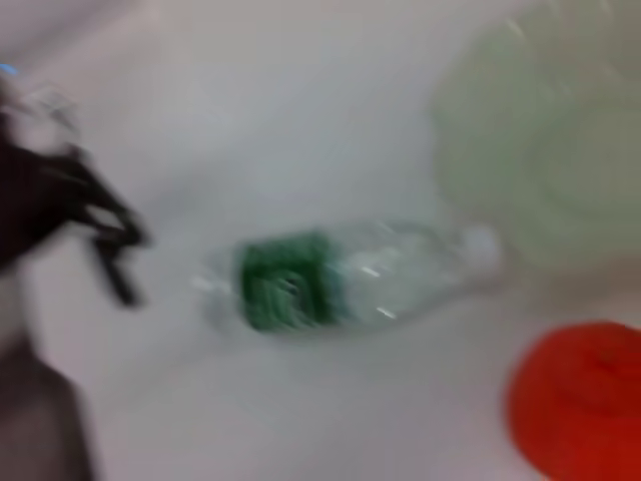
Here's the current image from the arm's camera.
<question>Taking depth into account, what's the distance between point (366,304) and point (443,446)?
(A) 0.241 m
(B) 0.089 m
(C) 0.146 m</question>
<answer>B</answer>
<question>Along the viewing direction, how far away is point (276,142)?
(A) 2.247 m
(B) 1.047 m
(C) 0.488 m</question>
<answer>C</answer>
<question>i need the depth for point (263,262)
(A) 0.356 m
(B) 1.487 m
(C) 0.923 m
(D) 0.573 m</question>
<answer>A</answer>
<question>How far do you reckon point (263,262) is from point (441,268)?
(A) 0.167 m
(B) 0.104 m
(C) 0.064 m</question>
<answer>B</answer>
